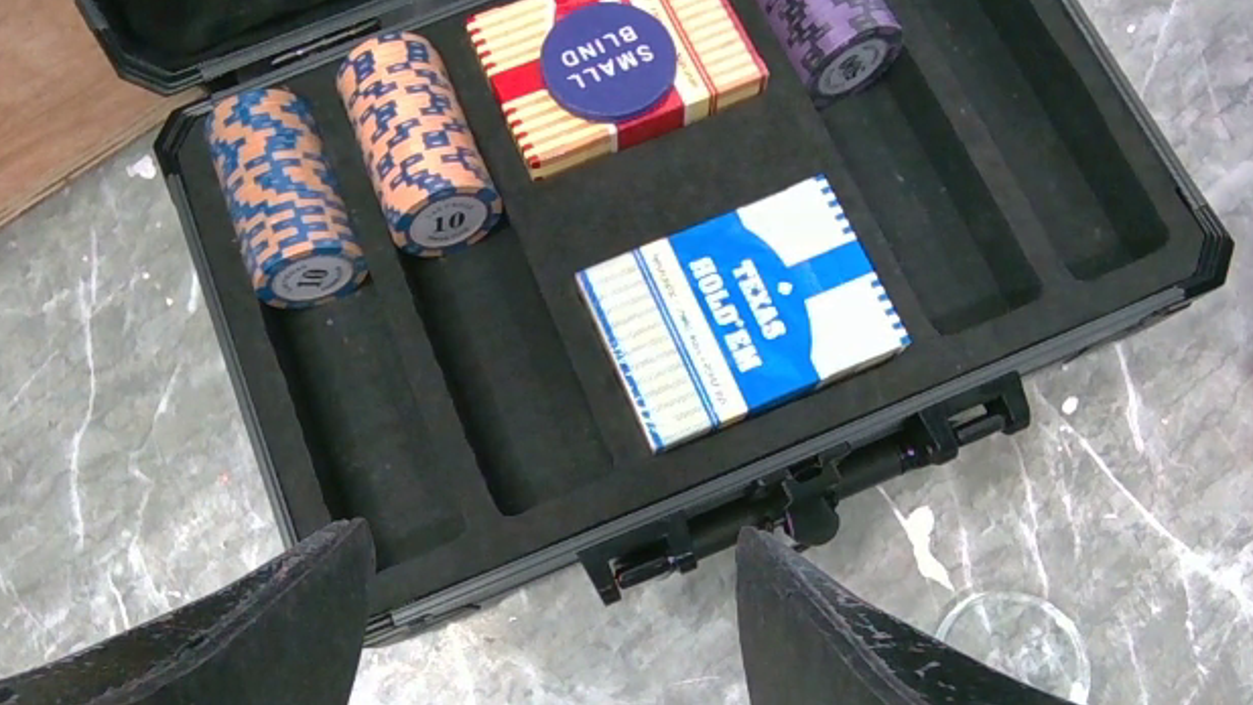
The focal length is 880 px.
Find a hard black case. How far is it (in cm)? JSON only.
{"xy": [1028, 173], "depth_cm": 32.6}
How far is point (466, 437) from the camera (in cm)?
28.8
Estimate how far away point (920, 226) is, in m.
0.321
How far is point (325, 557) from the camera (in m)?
0.124
